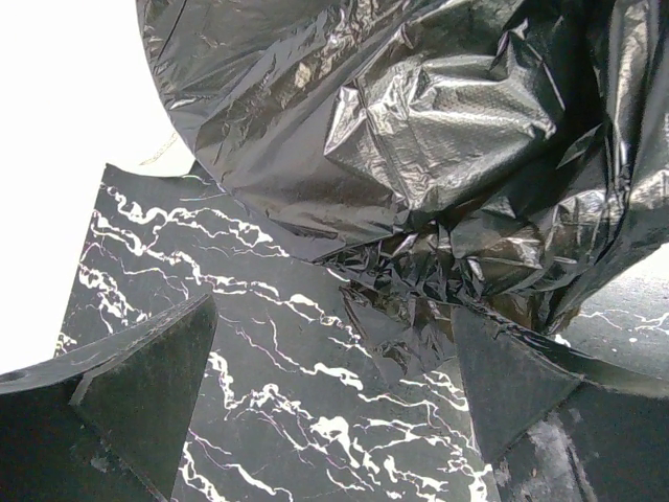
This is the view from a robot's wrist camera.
Of the two, the point at <178, 112> and the point at <413, 25>, the farther is the point at <178, 112>.
Of the two, the point at <434, 44> and the point at <331, 411>, the farther is the point at <331, 411>.
Of the two, the point at <300, 61> and the point at <589, 18>, the farther is the point at <300, 61>.
The camera's distance to the point at <166, 129> comes out to 42 centimeters.
Between the point at <300, 61> and the point at <589, 18>, the distance is 8 centimeters.
distance from the point at <434, 44> to the point at <331, 411> is roughly 36 centimeters
